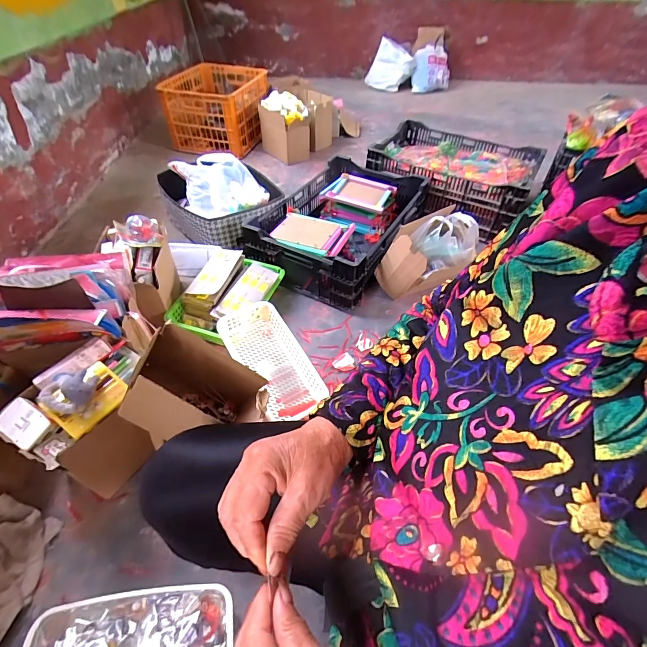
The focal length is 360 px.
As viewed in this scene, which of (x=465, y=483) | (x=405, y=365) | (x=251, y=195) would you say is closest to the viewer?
(x=465, y=483)

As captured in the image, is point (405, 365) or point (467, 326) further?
point (405, 365)

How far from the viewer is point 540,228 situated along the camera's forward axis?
0.216 metres

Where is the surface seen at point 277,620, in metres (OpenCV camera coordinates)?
(-0.030, 0.191, 0.232)

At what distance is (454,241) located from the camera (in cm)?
109.8

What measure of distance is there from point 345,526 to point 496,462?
192 mm

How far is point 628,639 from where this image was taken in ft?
0.414

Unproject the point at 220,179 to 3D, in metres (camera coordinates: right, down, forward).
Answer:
(-0.386, -0.540, 1.345)

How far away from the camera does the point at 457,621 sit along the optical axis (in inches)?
7.07

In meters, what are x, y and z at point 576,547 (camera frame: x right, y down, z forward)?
(0.100, 0.089, 0.143)

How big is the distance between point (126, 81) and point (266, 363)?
2359 millimetres

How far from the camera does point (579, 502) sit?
0.496 feet

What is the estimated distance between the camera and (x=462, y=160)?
1.500 metres

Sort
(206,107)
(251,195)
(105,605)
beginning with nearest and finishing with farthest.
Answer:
1. (105,605)
2. (251,195)
3. (206,107)

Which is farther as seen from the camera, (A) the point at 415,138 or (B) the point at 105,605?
(A) the point at 415,138

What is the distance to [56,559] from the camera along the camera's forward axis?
0.680 metres

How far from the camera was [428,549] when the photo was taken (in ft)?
0.667

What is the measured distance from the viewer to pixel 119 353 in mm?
724

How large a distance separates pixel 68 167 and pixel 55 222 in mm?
279

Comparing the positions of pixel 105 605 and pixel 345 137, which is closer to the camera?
pixel 105 605

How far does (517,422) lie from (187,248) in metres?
1.197

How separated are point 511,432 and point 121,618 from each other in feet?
2.171

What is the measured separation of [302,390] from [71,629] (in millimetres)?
503
